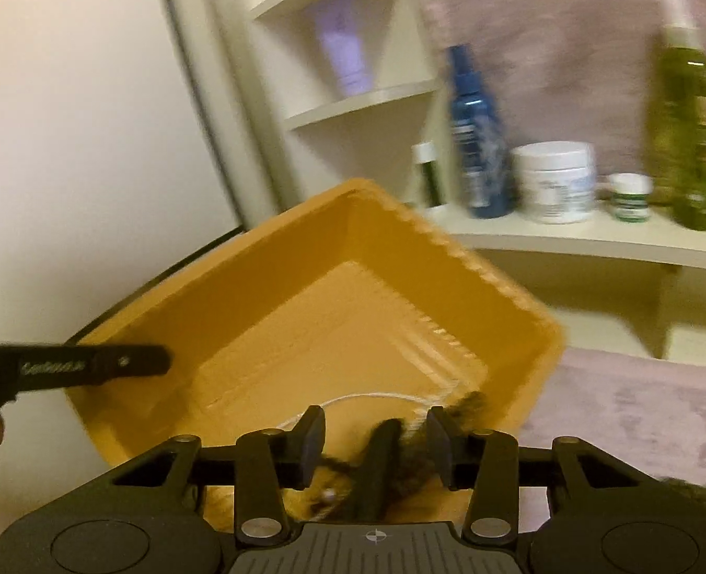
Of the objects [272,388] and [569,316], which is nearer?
[272,388]

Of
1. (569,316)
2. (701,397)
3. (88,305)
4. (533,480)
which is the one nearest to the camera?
(533,480)

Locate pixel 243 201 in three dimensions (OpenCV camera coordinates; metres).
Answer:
(-0.165, -0.130, 0.560)

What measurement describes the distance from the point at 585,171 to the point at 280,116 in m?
0.294

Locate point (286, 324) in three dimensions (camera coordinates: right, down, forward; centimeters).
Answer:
(-5.2, 2.9, 30.1)

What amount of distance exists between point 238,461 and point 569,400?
262 millimetres

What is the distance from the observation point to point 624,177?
255mm

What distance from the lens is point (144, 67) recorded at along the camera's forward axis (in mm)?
427

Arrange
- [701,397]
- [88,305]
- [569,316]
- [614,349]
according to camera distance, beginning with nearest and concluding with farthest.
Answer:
[701,397] < [614,349] < [569,316] < [88,305]

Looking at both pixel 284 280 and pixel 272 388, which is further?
pixel 284 280

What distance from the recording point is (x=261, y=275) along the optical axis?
28.4 centimetres

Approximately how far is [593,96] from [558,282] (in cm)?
20.3

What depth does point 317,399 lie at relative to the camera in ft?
0.894

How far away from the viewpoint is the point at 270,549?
1.91 inches

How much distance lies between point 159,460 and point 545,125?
36.6 cm

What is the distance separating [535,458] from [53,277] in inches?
21.54

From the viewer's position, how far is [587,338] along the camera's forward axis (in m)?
0.310

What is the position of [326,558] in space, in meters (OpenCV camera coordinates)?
(-0.004, 0.039, 0.046)

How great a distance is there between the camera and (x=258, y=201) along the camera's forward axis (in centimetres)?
54.4

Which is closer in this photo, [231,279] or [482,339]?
[231,279]

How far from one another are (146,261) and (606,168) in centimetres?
55.5

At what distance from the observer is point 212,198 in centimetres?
54.0

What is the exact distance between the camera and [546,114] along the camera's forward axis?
0.296 meters
